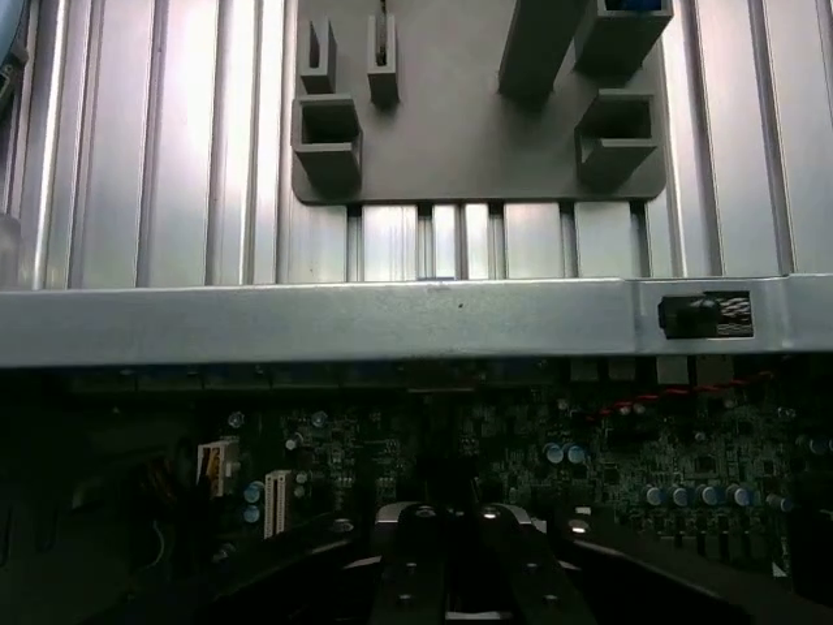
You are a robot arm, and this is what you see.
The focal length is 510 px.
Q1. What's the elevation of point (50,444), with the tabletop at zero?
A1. 12.4 cm

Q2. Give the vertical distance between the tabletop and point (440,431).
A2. 2.1 cm

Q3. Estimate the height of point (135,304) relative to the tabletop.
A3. 17.1 cm

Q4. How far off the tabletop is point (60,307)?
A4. 17.0 cm

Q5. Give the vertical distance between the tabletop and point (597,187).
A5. 0.0 cm

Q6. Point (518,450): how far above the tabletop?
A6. 2.2 cm

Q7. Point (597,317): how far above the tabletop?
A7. 17.2 cm

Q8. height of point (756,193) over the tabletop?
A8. 0.0 cm

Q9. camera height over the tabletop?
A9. 27.9 cm

